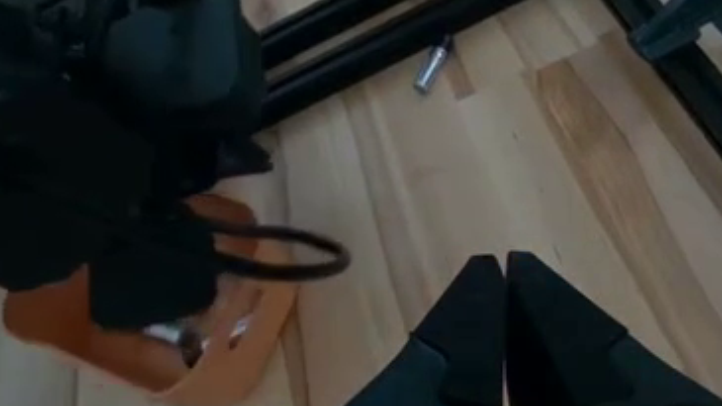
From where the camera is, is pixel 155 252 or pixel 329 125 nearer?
pixel 155 252

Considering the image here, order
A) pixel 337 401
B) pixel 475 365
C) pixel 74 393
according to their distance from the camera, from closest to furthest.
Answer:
1. pixel 475 365
2. pixel 337 401
3. pixel 74 393

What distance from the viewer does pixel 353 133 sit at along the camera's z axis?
41.6 centimetres

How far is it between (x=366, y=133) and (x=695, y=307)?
0.217 meters

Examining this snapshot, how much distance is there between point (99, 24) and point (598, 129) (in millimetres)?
248

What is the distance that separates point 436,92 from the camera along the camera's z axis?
40.4cm

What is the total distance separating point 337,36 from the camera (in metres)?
0.470

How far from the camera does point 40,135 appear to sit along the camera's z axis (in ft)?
0.613

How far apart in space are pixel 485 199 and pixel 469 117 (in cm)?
5.9

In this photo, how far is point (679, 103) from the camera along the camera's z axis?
0.328 m

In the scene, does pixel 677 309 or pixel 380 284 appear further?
pixel 380 284

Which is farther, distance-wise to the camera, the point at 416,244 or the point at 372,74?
the point at 372,74

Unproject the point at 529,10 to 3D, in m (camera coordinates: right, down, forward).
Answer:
(0.110, -0.125, 0.406)

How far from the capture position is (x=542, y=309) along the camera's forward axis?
0.081m

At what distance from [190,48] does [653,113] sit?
23.6 centimetres

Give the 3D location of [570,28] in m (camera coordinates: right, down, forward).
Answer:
(0.130, -0.108, 0.384)

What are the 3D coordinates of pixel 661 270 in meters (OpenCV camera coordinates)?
(0.142, 0.032, 0.292)

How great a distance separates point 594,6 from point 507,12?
5.6 centimetres

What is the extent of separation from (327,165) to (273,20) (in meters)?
0.162

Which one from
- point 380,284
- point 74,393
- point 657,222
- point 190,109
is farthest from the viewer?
point 74,393

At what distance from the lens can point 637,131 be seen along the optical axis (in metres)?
0.331

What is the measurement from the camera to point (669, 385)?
62 millimetres

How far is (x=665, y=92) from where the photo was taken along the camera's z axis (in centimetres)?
33.6
